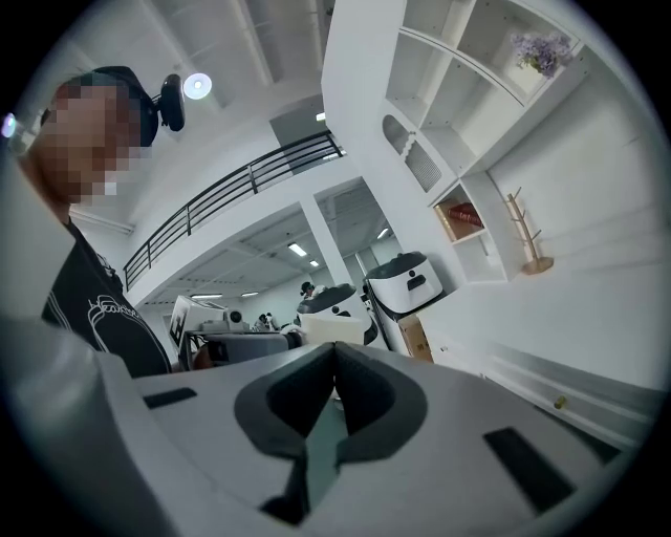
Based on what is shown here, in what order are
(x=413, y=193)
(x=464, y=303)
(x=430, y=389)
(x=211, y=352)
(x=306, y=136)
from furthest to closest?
(x=306, y=136), (x=413, y=193), (x=464, y=303), (x=211, y=352), (x=430, y=389)

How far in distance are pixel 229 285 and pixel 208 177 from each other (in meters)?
3.147

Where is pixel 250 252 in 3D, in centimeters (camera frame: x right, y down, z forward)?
(-179.1, -28.9, 308.2)

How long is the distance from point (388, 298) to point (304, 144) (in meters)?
2.981

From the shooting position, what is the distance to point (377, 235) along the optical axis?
4.734 meters

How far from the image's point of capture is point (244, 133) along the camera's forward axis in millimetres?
2565

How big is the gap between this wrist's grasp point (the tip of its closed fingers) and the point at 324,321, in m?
0.056

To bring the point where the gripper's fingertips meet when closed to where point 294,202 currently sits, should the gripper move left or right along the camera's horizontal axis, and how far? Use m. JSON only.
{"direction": "left", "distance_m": 0.569}

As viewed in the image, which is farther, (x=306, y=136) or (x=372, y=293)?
(x=306, y=136)

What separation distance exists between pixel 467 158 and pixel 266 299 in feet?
18.193

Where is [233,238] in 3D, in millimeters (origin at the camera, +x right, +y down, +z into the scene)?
(-1561, -419, 2160)

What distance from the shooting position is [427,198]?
793mm

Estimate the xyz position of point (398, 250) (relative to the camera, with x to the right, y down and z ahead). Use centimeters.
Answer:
(197.3, -49.5, 473.5)

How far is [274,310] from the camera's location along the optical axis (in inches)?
193.65

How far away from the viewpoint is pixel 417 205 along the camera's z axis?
1281 mm

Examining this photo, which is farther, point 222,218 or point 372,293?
point 222,218

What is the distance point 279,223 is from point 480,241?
114.41 inches

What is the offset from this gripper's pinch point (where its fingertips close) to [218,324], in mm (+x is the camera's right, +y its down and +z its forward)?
(-146, 24, 66)

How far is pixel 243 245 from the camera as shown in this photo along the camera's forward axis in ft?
9.368

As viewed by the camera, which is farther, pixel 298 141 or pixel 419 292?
pixel 298 141

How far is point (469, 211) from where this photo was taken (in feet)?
2.073

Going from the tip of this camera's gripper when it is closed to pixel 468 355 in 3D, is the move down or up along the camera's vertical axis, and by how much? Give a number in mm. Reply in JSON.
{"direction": "down", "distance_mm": 251}

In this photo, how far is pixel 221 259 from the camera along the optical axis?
114.82 inches

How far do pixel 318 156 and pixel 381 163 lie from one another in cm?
142.9

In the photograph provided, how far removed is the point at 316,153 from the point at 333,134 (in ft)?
1.489

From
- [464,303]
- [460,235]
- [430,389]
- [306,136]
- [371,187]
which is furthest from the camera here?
[306,136]

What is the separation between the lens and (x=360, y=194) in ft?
9.178
